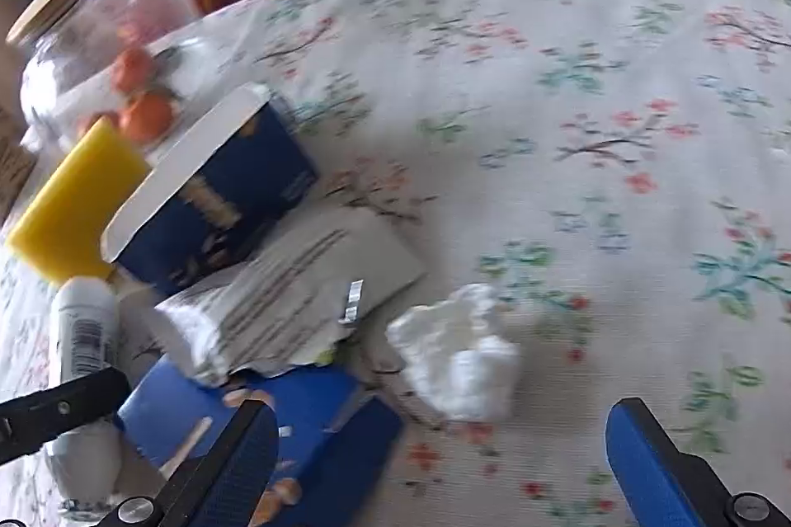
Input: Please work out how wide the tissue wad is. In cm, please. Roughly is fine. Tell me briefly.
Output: 4 centimeters or so.
